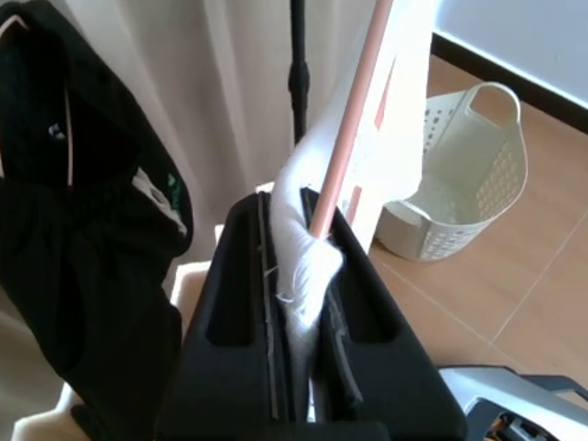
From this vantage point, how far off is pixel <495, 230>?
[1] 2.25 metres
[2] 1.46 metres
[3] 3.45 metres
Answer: [2]
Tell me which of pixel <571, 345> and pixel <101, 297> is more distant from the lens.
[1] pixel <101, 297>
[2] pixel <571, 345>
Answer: [2]
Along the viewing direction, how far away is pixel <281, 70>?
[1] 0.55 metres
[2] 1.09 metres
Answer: [2]
